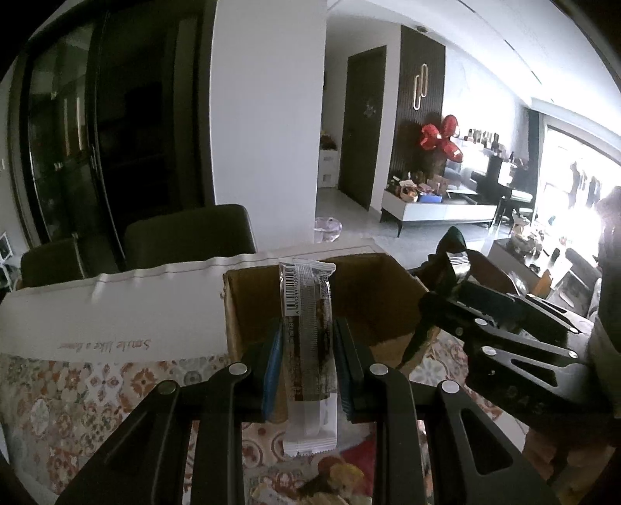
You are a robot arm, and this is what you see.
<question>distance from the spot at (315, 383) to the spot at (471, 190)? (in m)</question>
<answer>3.694 m</answer>
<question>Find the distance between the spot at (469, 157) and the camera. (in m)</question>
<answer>2.404 m</answer>
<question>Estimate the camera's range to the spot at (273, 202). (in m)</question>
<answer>1.359 m</answer>
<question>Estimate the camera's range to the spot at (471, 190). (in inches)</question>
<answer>107.5 in</answer>
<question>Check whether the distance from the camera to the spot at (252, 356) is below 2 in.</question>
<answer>Nope</answer>
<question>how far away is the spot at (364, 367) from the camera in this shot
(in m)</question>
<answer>0.080 m</answer>
